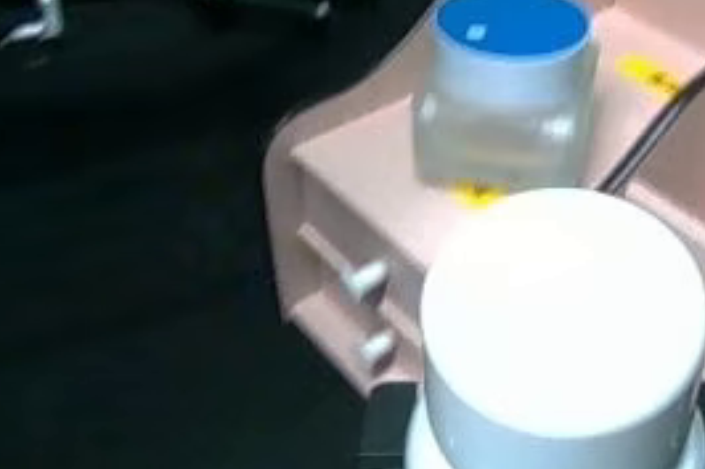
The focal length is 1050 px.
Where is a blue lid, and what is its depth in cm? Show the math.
Position in the image: (499, 19)
Edge pixels: (435, 19), (587, 19)
Size in the image = 587 - 435 = 152 px
Real size: about 5.1 cm
Distance = focal length * real size / size in the image = 1050 * 5.1 / 152 = 35.2 cm
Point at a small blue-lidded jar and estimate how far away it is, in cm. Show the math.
Position in the image: (504, 99)
Edge pixels: (429, 79), (591, 91)
Size in the image = sqrt((591 - 429)^2 + (91 - 79)^2) = 162 px
Real size: about 5.4 cm
Distance = focal length * real size / size in the image = 1050 * 5.4 / 162 = 35.0 cm
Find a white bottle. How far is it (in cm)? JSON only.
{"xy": [557, 449], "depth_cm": 11.6}
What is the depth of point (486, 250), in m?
0.134
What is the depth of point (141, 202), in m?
0.479
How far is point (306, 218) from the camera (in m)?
0.397
